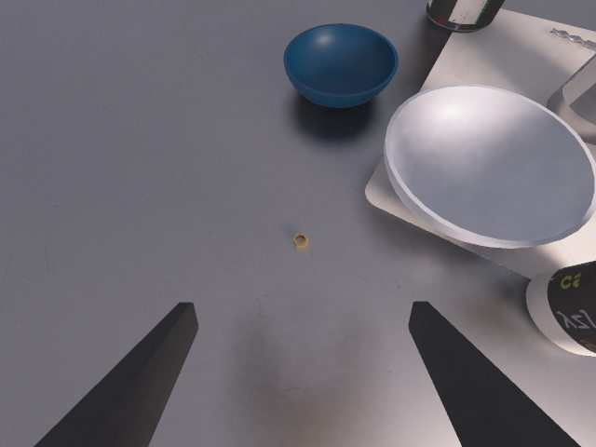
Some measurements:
what is distance of the nut seen at <300, 236> to the camera
Answer in a sentence. -> The nut seen at <300, 236> appears at a camera distance of 17 cm.
Which has the larger depth value, point <47, 49> or the bowl seen at <490, 167>? Answer in a sentence. -> Of point <47, 49> and the bowl seen at <490, 167>, the one sitting further away is point <47, 49>.
Compute the depth of point <155, 201> in camera coordinates. Answer in a sentence. -> Along the camera's viewing axis, point <155, 201> is 19 cm out.
Find the depth of point <372, 56>. Answer in a sentence. -> Measured from the camera, point <372, 56> is 23 cm away.
What's the camera's distance to point <198, 46>? Answer in a sentence. -> The range from the camera to point <198, 46> is 27 cm.
